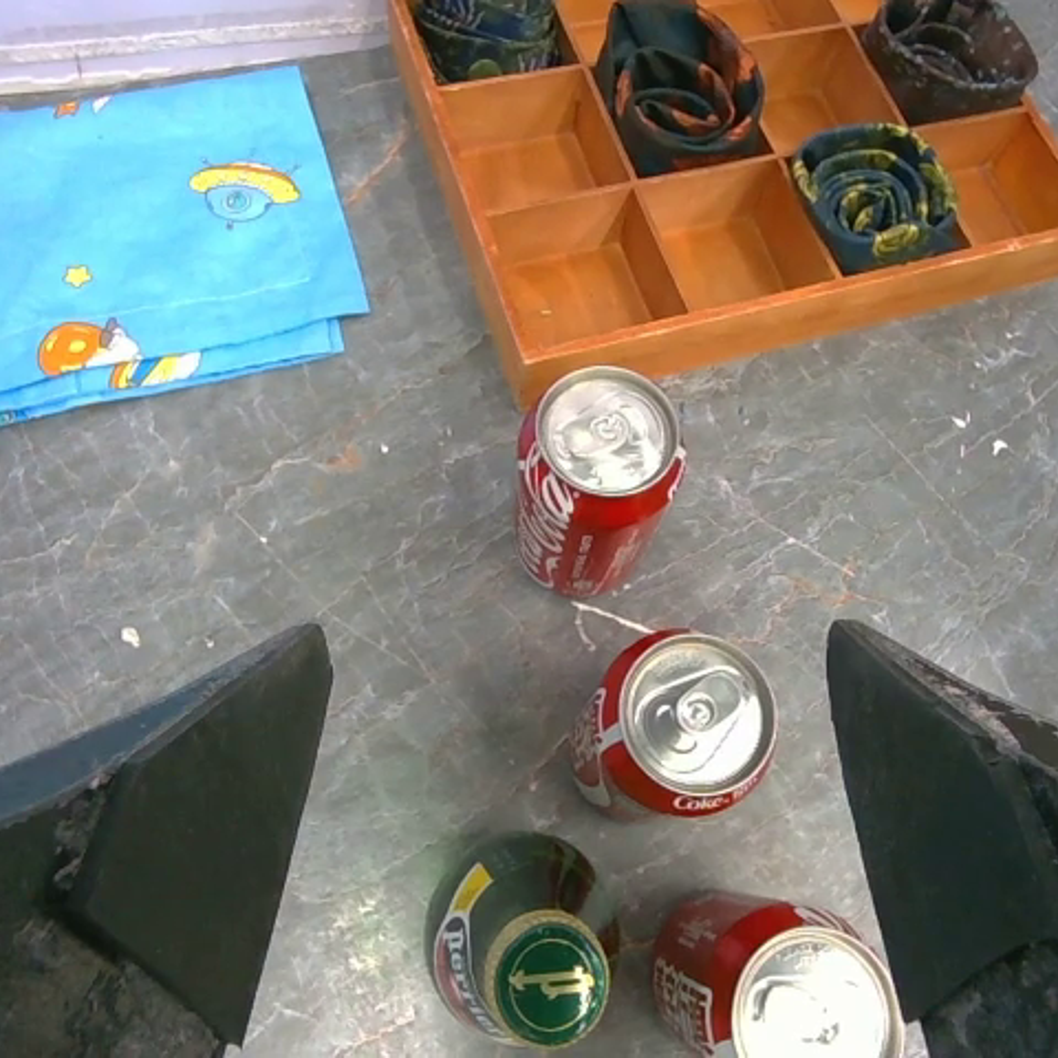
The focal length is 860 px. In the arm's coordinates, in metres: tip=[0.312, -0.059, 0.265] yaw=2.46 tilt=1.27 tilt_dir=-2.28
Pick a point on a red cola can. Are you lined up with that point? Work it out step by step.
Red cola can: pixel (673, 737)
Where the gripper would land if lowered vertically: (525, 788)
Gap right in the picture ≈ 0.045 m
Gap up in the picture ≈ 0.005 m
Picture right, in the arm's axes = (cos(yaw), sin(yaw)) = (cos(2.46), sin(2.46)) = (-0.777, 0.630)
Picture up, in the arm's axes = (-sin(yaw), cos(yaw)) = (-0.630, -0.777)
Move = gap right × picture right + gap up × picture up = 0.045 × (-0.777, 0.630) + 0.005 × (-0.630, -0.777) = (-0.038, 0.024) m
New position = tip + move = (0.312, -0.059) + (-0.038, 0.024) = (0.274, -0.035) m
Distance to move = √((-0.038)² + 0.024²) = 0.045 m
Lined up (within 0.02 m)? 0.045 ≥ 0.02, so no
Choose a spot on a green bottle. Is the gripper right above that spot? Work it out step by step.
Green bottle: pixel (545, 891)
Where the gripper would land if lowered vertically: (525, 788)
Gap right in the picture ≈ 0.003 m
Gap up in the picture ≈ -0.042 m
Picture right, in the arm's axes = (cos(yaw), sin(yaw)) = (cos(2.46), sin(2.46)) = (-0.777, 0.630)
Picture up, in the arm's axes = (-sin(yaw), cos(yaw)) = (-0.630, -0.777)
Move = gap right × picture right + gap up × picture up = 0.003 × (-0.777, 0.630) + (-0.042) × (-0.630, -0.777) = (0.024, 0.035) m
New position = tip + move = (0.312, -0.059) + (0.024, 0.035) = (0.336, -0.024) m
Distance to move = √(0.024² + 0.035²) = 0.042 m
Lined up (within 0.02 m)? 0.042 ≥ 0.02, so no
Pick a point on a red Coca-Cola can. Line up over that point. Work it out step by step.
Red Coca-Cola can: pixel (600, 439)
Where the gripper would land if lowered vertically: (525, 788)
Gap right in the picture ≈ 0.021 m
Gap up in the picture ≈ 0.112 m
Picture right, in the arm's axes = (cos(yaw), sin(yaw)) = (cos(2.46), sin(2.46)) = (-0.777, 0.630)
Picture up, in the arm's axes = (-sin(yaw), cos(yaw)) = (-0.630, -0.777)
Move = gap right × picture right + gap up × picture up = 0.021 × (-0.777, 0.630) + 0.112 × (-0.630, -0.777) = (-0.087, -0.074) m
New position = tip + move = (0.312, -0.059) + (-0.087, -0.074) = (0.225, -0.133) m
Distance to move = √((-0.087)² + (-0.074)²) = 0.114 m
Lined up before the move (within 0.02 m)? 0.114 ≥ 0.02, so no
